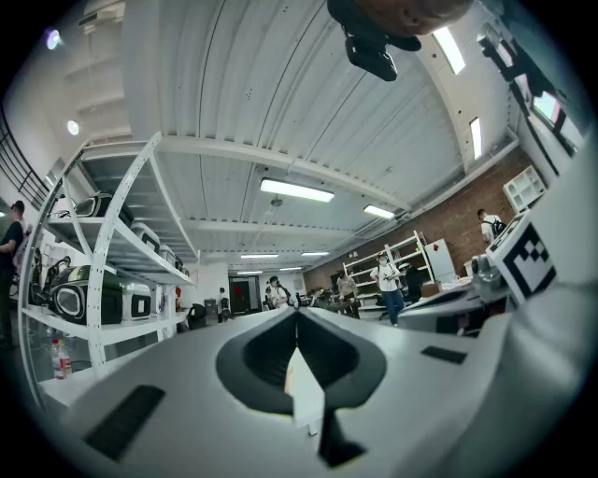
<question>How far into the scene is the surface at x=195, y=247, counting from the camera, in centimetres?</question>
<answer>388</answer>
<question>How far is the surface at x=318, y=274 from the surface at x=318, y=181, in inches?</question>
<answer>177</answer>
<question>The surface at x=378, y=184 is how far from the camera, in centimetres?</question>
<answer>262</answer>
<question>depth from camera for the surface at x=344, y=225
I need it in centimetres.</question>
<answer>427</answer>
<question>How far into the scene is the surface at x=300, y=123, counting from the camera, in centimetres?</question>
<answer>139</answer>
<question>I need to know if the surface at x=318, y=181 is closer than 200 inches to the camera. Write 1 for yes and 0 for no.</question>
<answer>1</answer>
